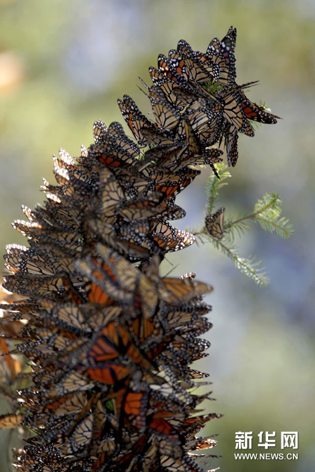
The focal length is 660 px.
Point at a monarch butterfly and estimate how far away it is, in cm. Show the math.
Location: (229, 52)
Endpoints: (230, 27), (231, 83)
Size in the image = √((231 − 230)² + (83 − 27)²) = 56 px
Physical size ≈ 5.0 cm
Distance from the camera = focal length × physical size / size in the image = 660 × 5.0 / 56 = 58.9 cm
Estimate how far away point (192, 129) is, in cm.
56.7
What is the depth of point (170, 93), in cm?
59.2
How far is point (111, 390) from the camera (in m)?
0.52
